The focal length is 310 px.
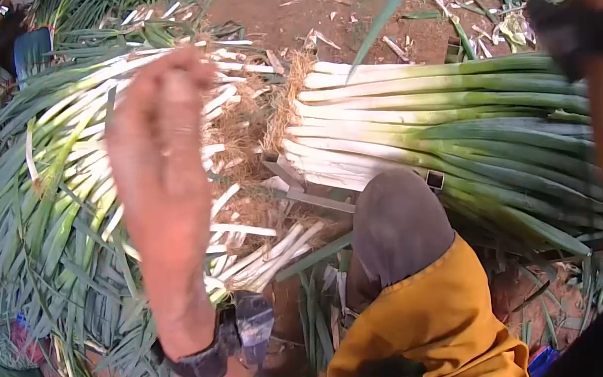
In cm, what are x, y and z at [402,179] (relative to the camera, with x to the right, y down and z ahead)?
(12.8, -1.2, 37.5)

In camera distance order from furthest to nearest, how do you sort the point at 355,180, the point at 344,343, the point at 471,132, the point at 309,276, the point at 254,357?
the point at 309,276 > the point at 355,180 > the point at 344,343 > the point at 471,132 > the point at 254,357

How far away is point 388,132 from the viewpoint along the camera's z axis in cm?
49.7

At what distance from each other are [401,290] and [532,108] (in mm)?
342

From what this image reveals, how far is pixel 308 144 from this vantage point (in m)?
0.579

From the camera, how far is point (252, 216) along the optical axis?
88.0cm

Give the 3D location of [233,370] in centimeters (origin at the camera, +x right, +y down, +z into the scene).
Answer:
(-6.3, 16.2, 23.4)

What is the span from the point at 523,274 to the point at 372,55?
0.866m

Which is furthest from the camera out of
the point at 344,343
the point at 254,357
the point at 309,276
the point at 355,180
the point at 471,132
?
the point at 309,276

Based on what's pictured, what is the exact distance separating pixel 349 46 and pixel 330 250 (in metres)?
0.724

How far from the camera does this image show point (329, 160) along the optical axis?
0.581m

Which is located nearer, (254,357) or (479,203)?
(254,357)

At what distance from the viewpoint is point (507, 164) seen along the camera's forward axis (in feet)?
1.213

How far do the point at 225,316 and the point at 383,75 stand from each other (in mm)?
506

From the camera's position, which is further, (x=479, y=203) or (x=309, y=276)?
(x=309, y=276)

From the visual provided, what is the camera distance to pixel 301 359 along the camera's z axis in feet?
2.660

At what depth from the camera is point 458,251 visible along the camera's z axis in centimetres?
35.6

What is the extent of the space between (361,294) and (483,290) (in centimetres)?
39.9

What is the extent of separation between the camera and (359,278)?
2.353 feet

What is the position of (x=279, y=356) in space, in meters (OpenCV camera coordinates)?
(-0.070, 0.498, 0.812)

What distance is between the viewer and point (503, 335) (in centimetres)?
37.4

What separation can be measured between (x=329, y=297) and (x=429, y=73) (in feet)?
2.016

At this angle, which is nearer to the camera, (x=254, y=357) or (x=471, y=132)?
(x=254, y=357)
